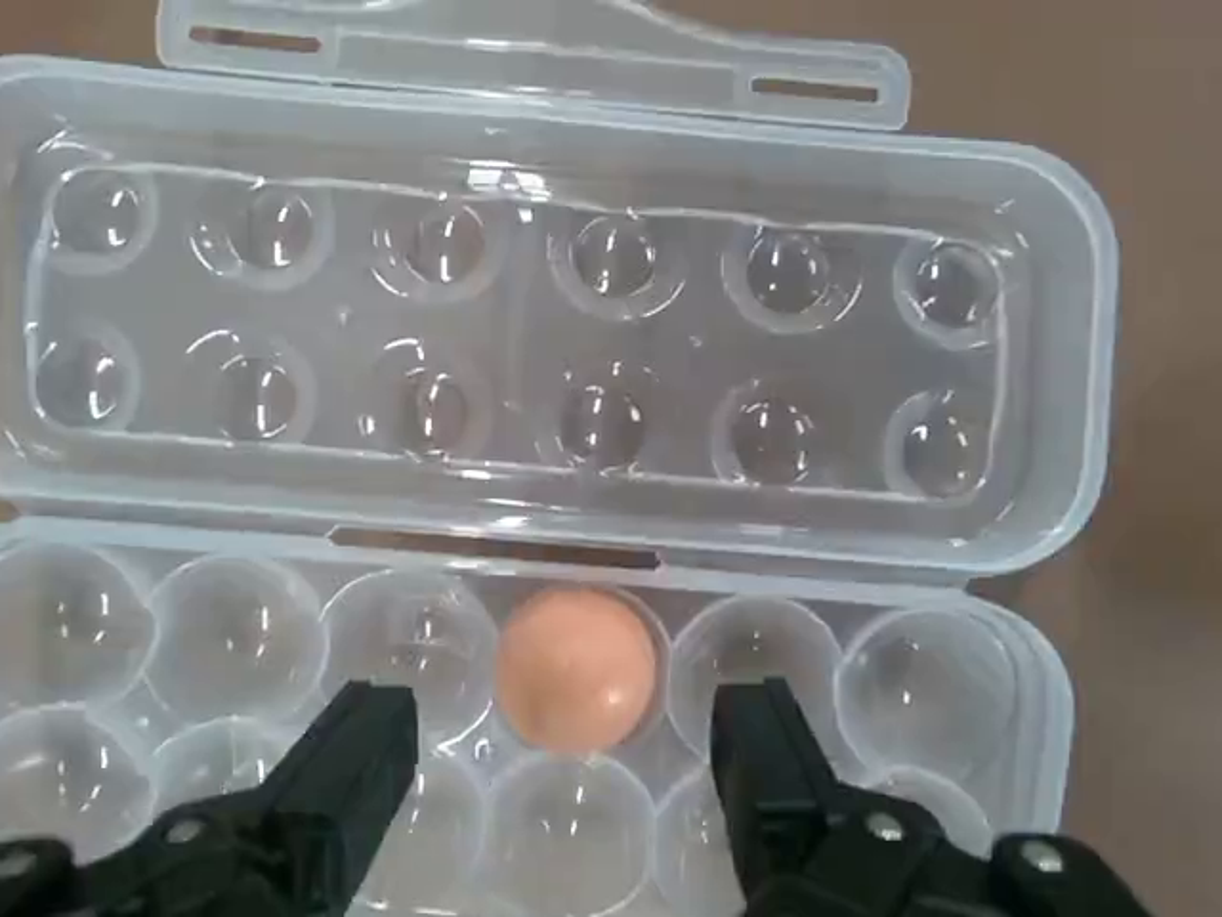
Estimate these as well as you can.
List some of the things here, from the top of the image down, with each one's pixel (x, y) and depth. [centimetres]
1. brown egg: [577, 667]; 18.0 cm
2. clear plastic egg carton: [136, 682]; 20.5 cm

